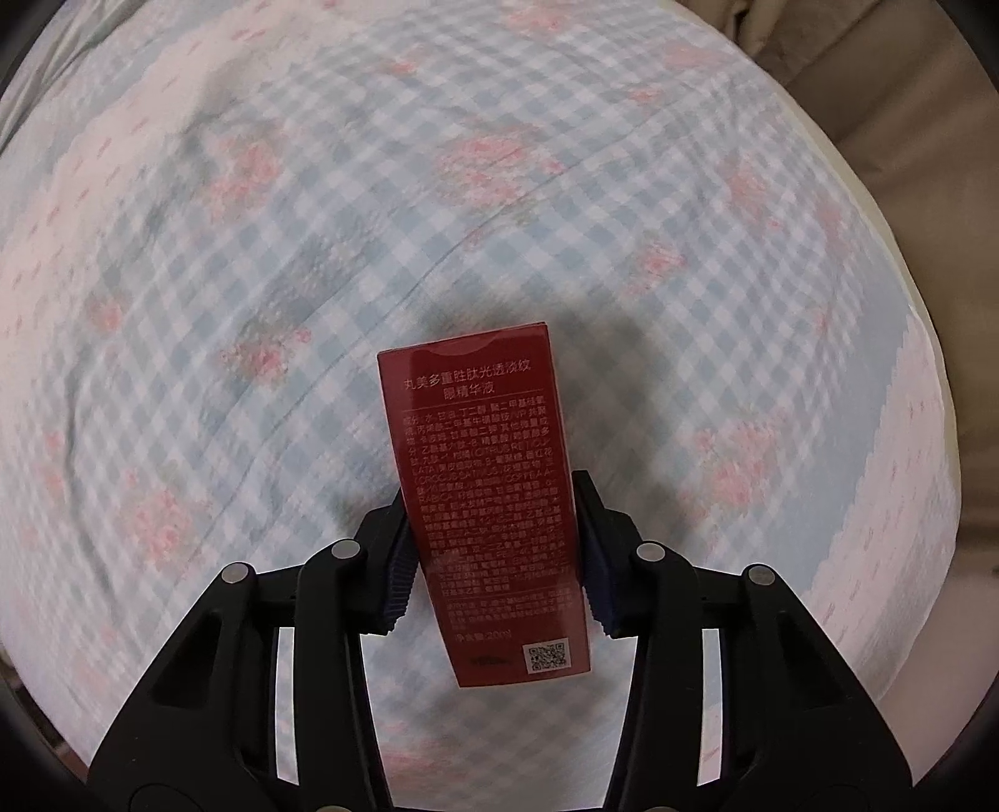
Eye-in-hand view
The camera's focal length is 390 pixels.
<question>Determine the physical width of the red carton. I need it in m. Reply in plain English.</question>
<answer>A grasp on the red carton requires a jaw opening of about 0.039 m.</answer>
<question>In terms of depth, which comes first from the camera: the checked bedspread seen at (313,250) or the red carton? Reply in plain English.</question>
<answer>Measured from the camera, the closer of the checked bedspread and the red carton is the red carton.</answer>
